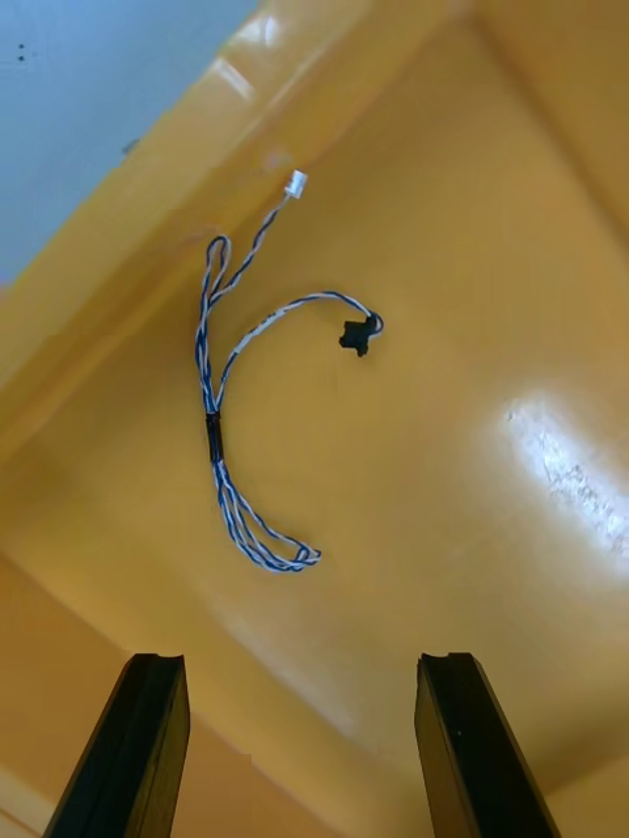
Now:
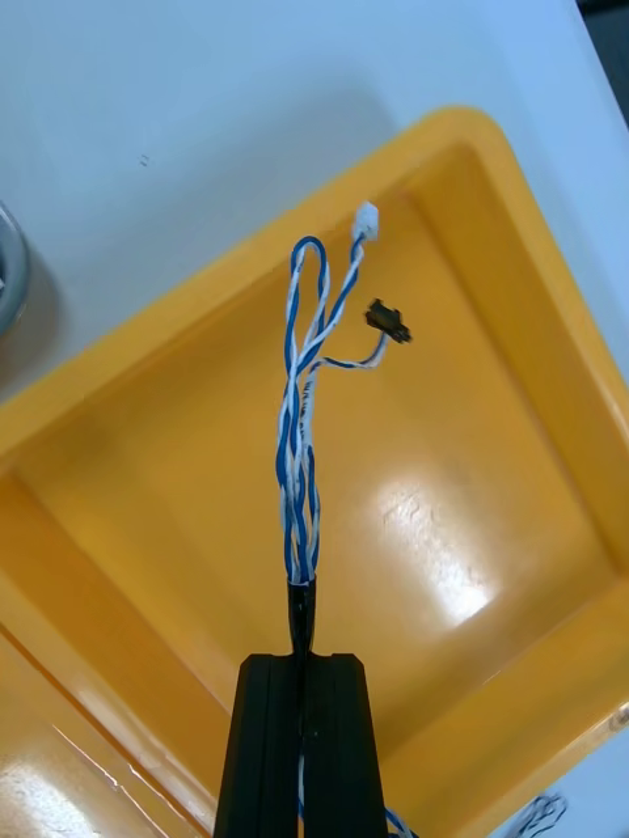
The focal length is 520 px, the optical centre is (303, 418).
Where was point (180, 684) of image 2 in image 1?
[197, 760]
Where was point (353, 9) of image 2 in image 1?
out of view
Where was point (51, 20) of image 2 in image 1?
out of view
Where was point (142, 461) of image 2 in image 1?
[108, 497]
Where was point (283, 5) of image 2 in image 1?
out of view
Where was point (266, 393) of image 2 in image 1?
[261, 392]
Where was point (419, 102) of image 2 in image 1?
out of view
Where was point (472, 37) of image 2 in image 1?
out of view
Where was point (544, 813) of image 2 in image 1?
out of view
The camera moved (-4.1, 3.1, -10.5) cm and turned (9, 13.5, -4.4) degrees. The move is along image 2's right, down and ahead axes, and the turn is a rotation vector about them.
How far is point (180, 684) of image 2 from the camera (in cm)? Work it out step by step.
In image 1: (197, 760)
Lens distortion: small
Without the rotation = (197, 760) rotated by (-9, -13.5, 4.4) degrees = (-2, 917)
Parallax in y = 917 − 684 = 233 px
Pixels from centre = 917 − 418 = 499 px
Depth = (focal length × move down − pixels from centre × move ahead) ÷ parallax = (520 × 3.1 − 499 × (-10.5)) ÷ 233 = (1612 − (-5239.5)) ÷ 233 = 6851.5 ÷ 233 = 29.4 cm
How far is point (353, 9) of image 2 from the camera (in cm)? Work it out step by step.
In image 1: out of view, so can't triangulate
Depth ≈ 27.2 cm
